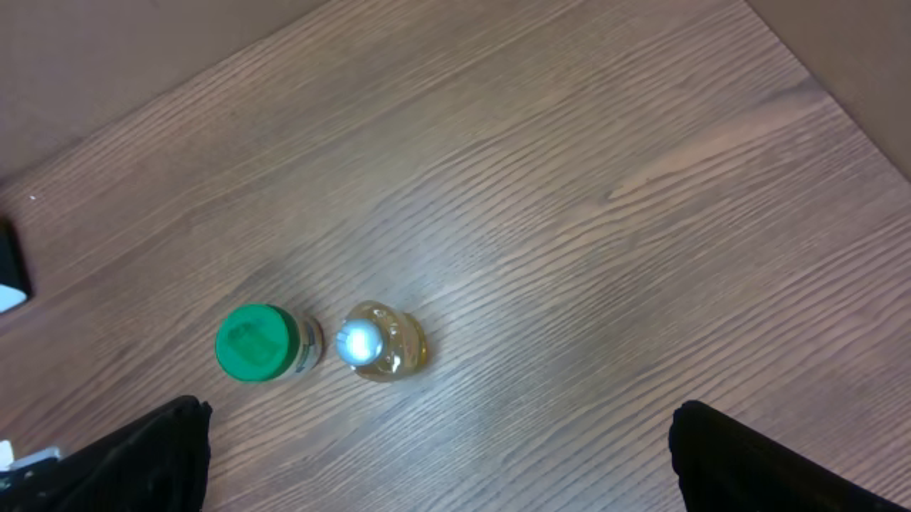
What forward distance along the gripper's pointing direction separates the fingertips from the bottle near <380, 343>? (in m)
Something like 0.232 m.

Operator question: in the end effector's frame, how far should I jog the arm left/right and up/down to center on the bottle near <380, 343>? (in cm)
Go 5.8 cm left and 14.5 cm down.

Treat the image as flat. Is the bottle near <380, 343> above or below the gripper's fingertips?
The bottle near <380, 343> appears above the gripper's fingertips in the image.

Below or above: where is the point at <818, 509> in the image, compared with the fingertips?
In the image, the point at <818, 509> is below the fingertips.

